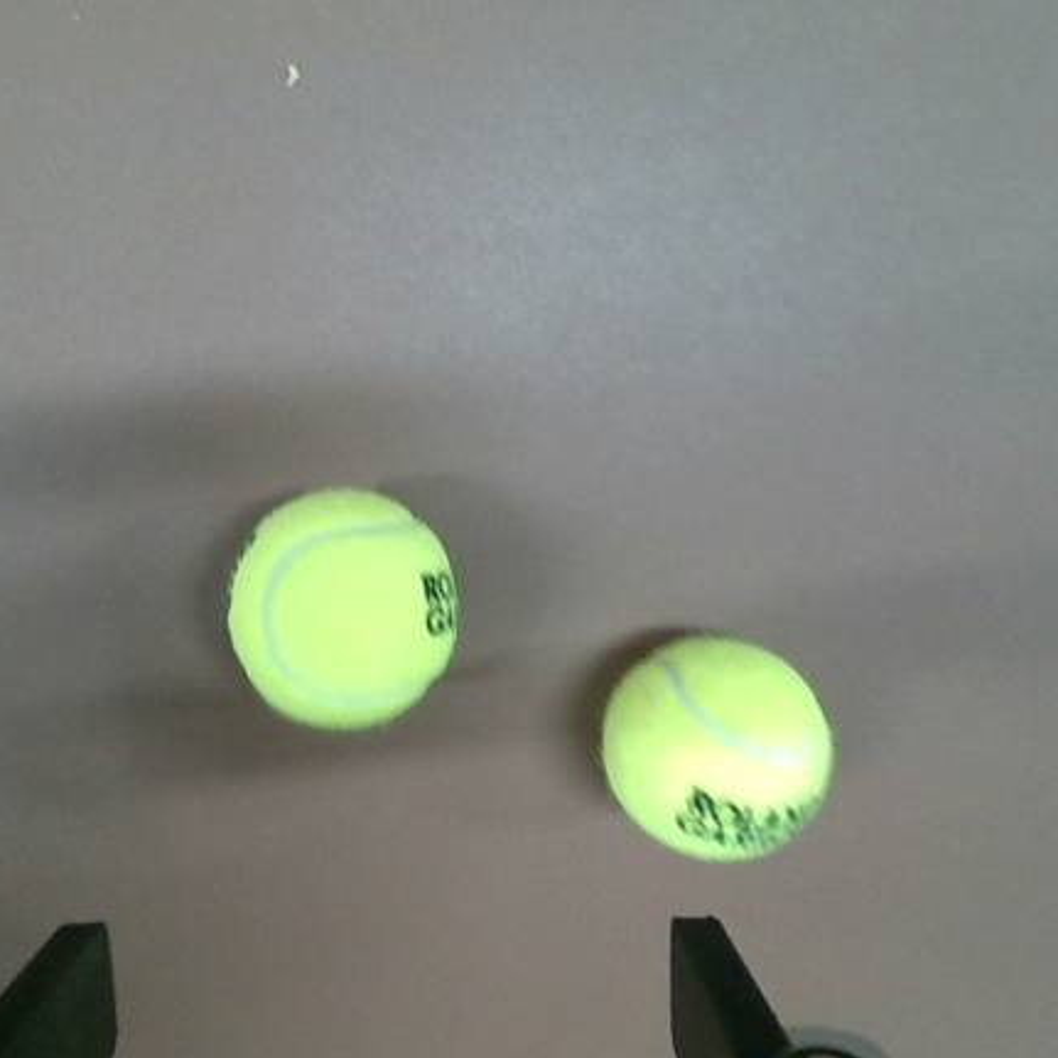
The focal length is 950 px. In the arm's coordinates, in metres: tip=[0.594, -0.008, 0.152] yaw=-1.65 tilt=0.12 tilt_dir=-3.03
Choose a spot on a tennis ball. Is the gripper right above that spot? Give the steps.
Tennis ball: pixel (342, 614)
Spot straight below the gripper: (402, 723)
Offset right in the image ≈ -0.015 m
Offset up in the image ≈ 0.033 m
Image right, in the arm's axes = (cos(yaw), sin(yaw)) = (cos(-1.65), sin(-1.65)) = (-0.079, -0.997)
Image up, in the arm's axes = (-sin(yaw), cos(yaw)) = (0.997, -0.079)
Move = offset right × image right + offset up × image up = -0.015 × (-0.079, -0.997) + 0.033 × (0.997, -0.079) = (0.034, 0.012) m
Goal = tip + move = (0.594, -0.008) + (0.034, 0.012) = (0.628, 0.004) m
Length of the move = √(0.034² + 0.012²) = 0.036 m
Lined up (within 0.02 m)? 0.036 ≥ 0.02, so no
